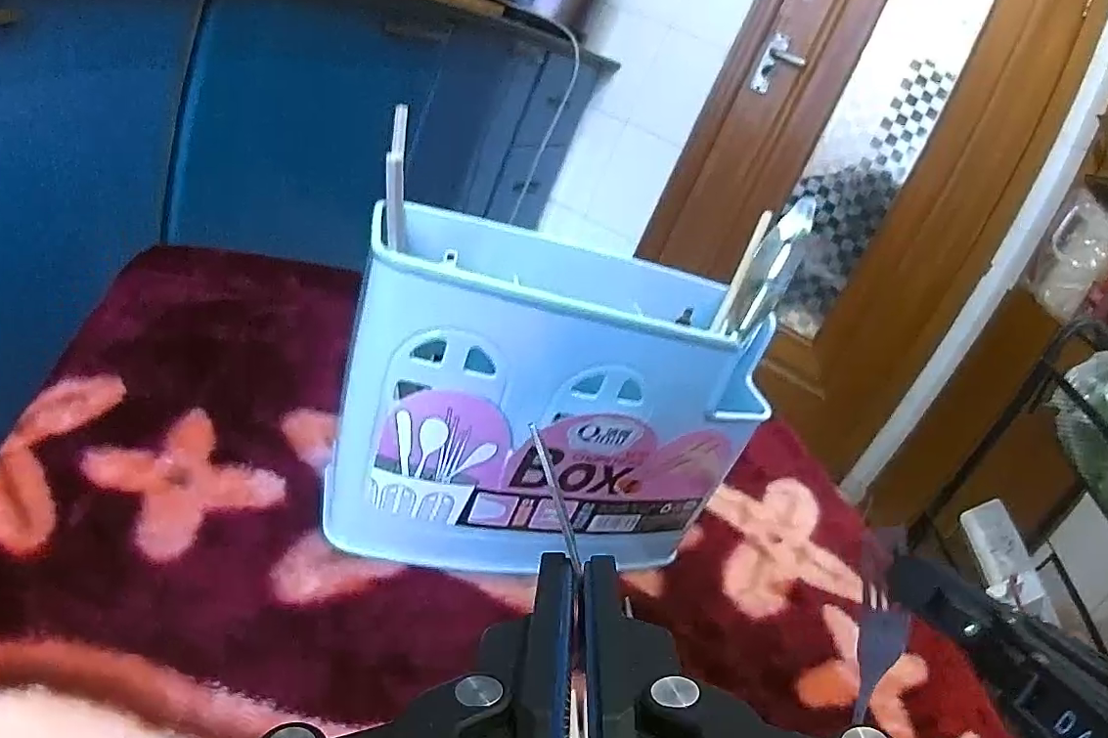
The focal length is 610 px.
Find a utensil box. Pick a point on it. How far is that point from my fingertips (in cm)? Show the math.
Where the fingertips would meet: at (582, 571), depth ≈ 13.1 cm
Utensil box: at (489, 329), depth ≈ 20.5 cm
Ahead = object depth − fingertip depth = 20.5 − 13.1 = 7.4 cm
Right of the fingertips ≈ -3.2 cm
Down from the fingertips ≈ -6.4 cm
Straight-line distance = √(ahead² + right² + down²) = √(7.4² + (-3.2)² + (-6.4)²) = 10.3 cm
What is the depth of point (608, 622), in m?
0.100
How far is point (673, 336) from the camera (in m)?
0.224
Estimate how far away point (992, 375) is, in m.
1.167
